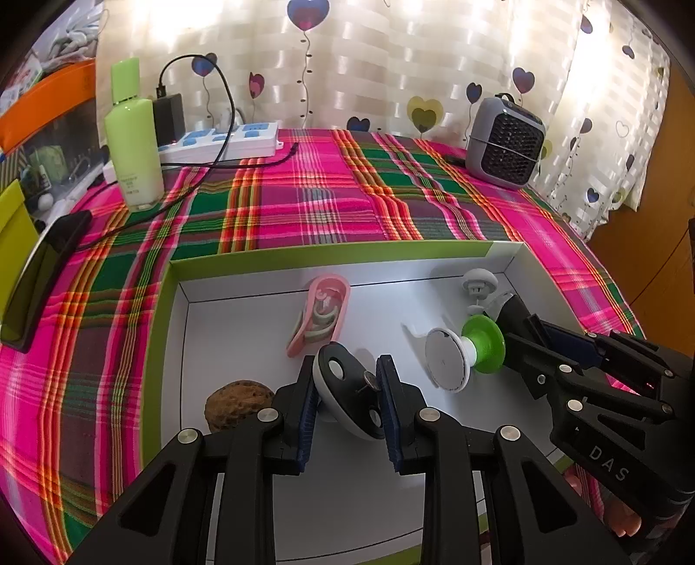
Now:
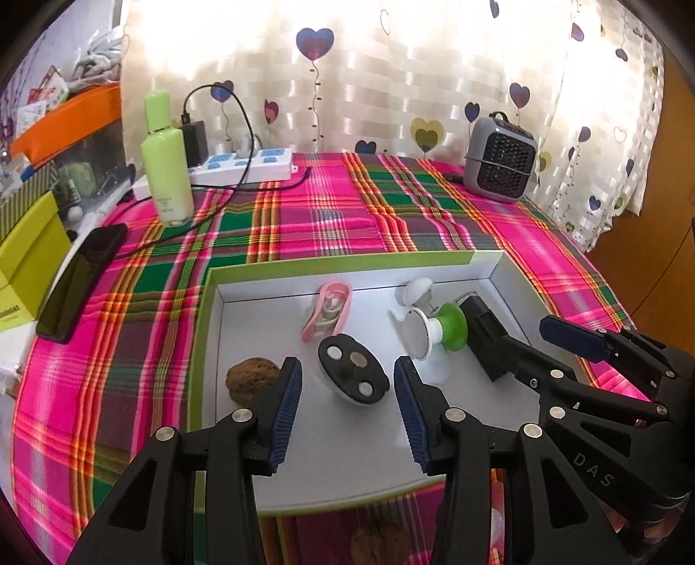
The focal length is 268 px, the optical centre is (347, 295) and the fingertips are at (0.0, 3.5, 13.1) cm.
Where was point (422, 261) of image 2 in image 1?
[433, 251]
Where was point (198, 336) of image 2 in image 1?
[151, 348]
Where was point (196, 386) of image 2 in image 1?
[151, 413]
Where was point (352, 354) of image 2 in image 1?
[365, 374]
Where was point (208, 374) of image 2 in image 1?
[167, 399]
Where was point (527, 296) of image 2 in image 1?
[546, 293]
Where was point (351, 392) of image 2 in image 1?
[359, 421]
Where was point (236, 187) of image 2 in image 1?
[213, 164]
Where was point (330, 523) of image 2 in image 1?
out of view
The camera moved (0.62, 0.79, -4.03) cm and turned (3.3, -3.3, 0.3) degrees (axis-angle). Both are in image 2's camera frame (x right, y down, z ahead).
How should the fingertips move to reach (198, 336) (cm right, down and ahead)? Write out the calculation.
In image 1: (151, 348)
Lens distortion: too large to triangulate
Estimated depth ≈ 12.9 cm
Right of the camera ≈ -8.1 cm
Down from the camera ≈ 2.2 cm
Offset = (right, down, depth) - fingertips = (-8.1, 2.2, 12.9) - (0.0, 3.5, 13.1) = (-8.1, -1.3, -0.2) cm
Between the fingers? no
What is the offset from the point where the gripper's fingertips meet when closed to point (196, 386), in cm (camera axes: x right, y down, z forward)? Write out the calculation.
In image 1: (151, 413)
Lens distortion: too large to triangulate
Estimated depth ≈ 11.4 cm
Right of the camera ≈ -7.6 cm
Down from the camera ≈ 4.5 cm
Offset = (right, down, depth) - fingertips = (-7.6, 4.5, 11.4) - (0.0, 3.5, 13.1) = (-7.6, 1.0, -1.7) cm
Between the fingers? no
